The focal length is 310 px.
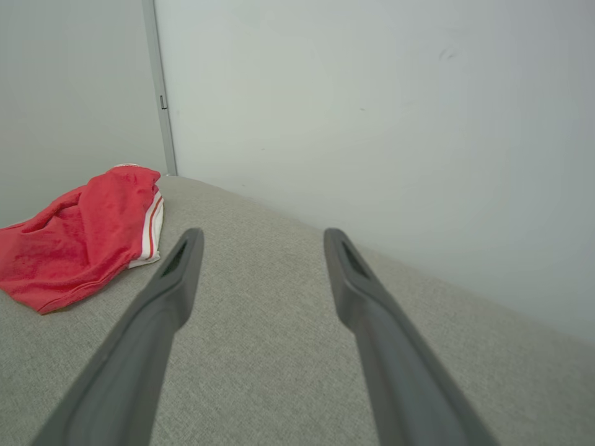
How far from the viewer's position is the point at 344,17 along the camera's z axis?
488 millimetres

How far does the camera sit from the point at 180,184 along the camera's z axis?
581 millimetres

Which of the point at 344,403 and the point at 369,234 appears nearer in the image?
the point at 344,403

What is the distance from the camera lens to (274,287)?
1.115ft

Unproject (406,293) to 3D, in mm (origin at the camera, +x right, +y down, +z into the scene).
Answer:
(124, 82, 366)

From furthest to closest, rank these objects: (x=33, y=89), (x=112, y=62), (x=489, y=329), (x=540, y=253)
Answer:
(x=112, y=62), (x=33, y=89), (x=540, y=253), (x=489, y=329)

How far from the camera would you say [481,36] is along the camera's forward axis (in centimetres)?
41.1

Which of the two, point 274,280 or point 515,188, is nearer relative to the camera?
point 274,280

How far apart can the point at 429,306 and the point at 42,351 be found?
1.283 feet

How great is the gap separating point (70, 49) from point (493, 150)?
79.3cm

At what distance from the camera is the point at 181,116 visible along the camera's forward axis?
788mm

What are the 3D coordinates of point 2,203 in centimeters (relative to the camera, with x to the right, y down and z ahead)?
(-61.1, -4.1, 54.3)

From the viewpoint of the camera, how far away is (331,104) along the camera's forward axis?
0.554 meters

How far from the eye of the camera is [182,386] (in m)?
0.232

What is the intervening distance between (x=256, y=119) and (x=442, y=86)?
36.0cm

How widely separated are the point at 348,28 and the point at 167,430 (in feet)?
1.879

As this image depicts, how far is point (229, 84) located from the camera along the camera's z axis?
66.0cm

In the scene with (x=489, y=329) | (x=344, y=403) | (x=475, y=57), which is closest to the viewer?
(x=344, y=403)

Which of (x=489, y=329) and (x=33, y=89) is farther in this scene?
(x=33, y=89)

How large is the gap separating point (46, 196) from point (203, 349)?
0.621 m

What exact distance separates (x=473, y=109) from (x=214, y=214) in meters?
0.405

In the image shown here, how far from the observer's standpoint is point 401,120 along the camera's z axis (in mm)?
504

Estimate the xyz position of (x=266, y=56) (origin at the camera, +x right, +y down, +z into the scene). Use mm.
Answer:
(-61, -328, 586)
